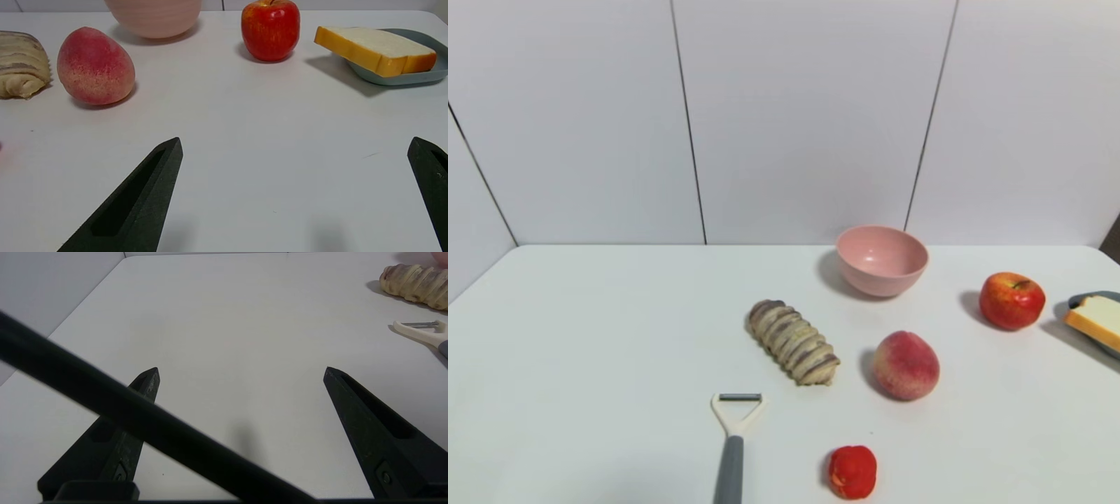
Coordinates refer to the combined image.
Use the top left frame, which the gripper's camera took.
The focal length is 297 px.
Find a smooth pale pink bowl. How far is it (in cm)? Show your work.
Pixel: (152, 14)
Endpoints: (114, 16), (197, 16)
Span in the image = 197 - 114 = 83 px
Actual span: about 12.0 cm
Distance from the camera = focal length * actual span / span in the image = 297 * 12.0 / 83 = 42.9 cm
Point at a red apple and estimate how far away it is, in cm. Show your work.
Pixel: (271, 28)
Endpoints: (241, 29), (299, 29)
Span in the image = 299 - 241 = 58 px
Actual span: about 7.5 cm
Distance from the camera = focal length * actual span / span in the image = 297 * 7.5 / 58 = 38.4 cm
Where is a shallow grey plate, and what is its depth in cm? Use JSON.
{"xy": [444, 66], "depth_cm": 36.0}
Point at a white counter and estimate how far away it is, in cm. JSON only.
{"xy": [266, 184], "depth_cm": 24.4}
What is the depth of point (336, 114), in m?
0.31
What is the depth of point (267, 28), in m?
0.36
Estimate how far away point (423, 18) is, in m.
0.52
